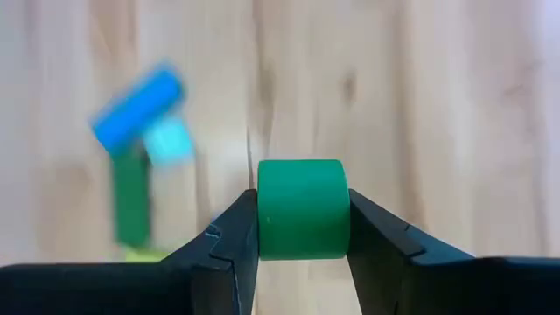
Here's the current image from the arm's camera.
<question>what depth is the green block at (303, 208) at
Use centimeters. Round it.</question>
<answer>9 centimeters.</answer>
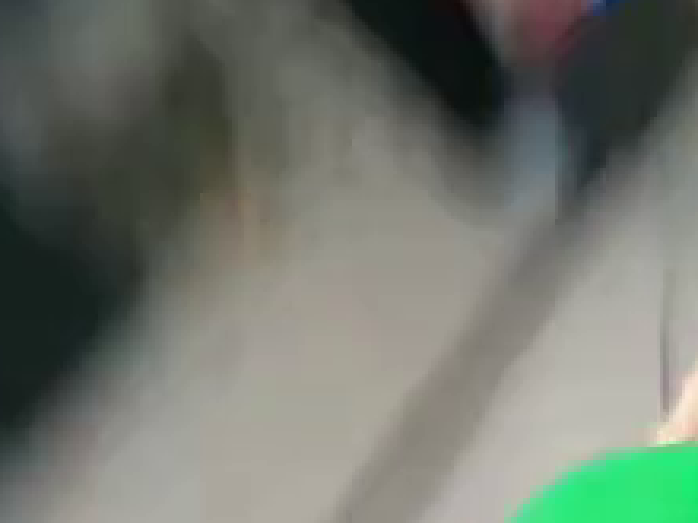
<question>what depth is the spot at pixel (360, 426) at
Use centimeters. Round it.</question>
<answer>210 centimeters.</answer>
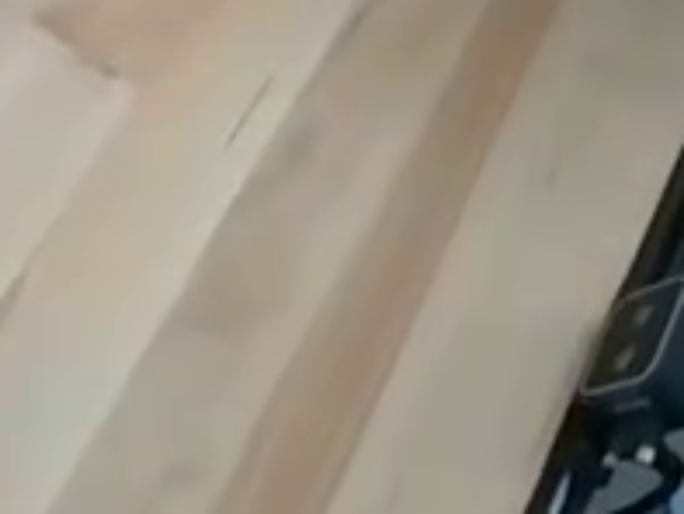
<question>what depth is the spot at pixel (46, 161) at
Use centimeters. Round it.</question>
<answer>38 centimeters.</answer>
